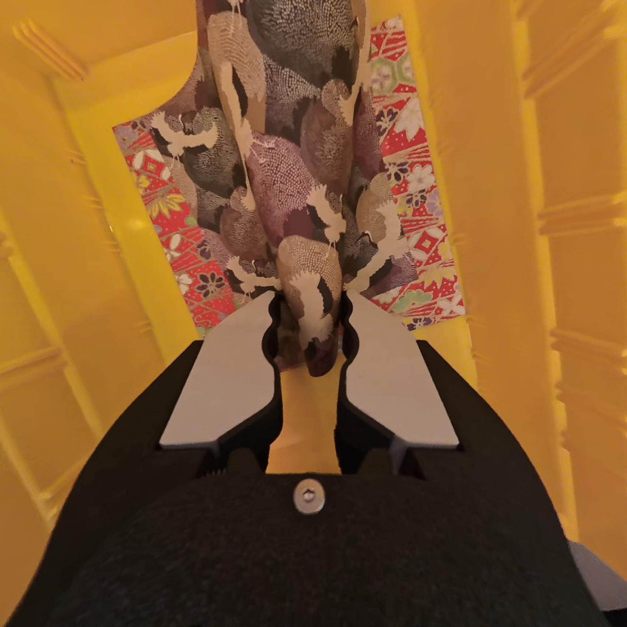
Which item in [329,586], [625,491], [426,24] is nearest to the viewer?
[329,586]

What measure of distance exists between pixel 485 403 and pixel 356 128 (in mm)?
120

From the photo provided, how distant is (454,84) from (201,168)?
0.391 ft

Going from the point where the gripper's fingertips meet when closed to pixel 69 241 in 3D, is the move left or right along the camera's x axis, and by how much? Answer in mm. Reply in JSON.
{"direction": "left", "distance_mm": 112}

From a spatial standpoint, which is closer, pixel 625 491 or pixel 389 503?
pixel 389 503

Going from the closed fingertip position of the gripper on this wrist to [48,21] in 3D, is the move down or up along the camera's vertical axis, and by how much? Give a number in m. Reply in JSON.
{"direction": "up", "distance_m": 0.111}

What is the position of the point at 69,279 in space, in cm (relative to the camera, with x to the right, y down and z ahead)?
(-11.0, -1.5, 11.8)

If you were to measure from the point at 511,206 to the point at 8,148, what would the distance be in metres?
0.206

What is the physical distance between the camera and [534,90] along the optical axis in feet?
0.283

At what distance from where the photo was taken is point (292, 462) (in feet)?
0.569

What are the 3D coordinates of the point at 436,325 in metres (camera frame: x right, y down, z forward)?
(0.073, 0.007, 0.156)

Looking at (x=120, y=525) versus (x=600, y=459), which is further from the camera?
(x=600, y=459)

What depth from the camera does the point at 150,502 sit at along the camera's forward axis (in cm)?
5.1

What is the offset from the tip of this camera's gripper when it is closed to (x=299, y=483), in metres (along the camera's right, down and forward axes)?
(-0.001, 0.043, -0.092)

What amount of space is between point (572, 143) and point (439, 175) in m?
0.065

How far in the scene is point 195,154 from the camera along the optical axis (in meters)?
0.120

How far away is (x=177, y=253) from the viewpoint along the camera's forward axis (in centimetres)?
14.8

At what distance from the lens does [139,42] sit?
12.7 centimetres

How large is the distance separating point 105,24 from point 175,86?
0.098ft

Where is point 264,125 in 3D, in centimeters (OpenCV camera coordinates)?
(-1.6, -6.1, 8.5)

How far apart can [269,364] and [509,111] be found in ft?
0.410

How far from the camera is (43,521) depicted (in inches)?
3.56

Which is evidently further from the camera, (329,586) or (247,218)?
(247,218)

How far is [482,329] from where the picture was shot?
0.472 ft

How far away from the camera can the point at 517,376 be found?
12.9 cm

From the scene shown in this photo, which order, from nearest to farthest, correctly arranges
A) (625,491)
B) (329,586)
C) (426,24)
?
(329,586) < (625,491) < (426,24)

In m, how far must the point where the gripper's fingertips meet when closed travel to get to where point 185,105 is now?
0.101
